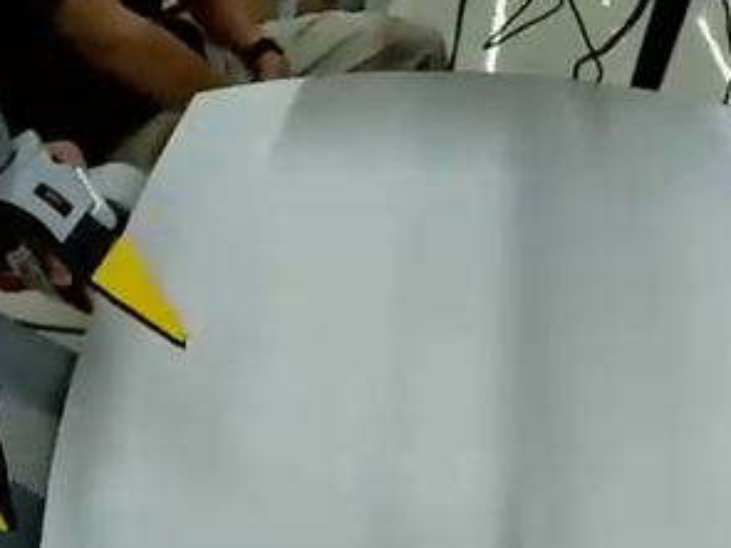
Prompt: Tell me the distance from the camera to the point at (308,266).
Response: 0.32 m

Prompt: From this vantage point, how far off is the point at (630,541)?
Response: 0.20 m

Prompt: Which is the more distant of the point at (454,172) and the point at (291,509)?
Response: the point at (454,172)

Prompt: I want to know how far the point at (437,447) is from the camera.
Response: 0.24 m

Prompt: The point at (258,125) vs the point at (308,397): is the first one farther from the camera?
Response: yes

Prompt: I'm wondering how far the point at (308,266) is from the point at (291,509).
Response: 0.14 m

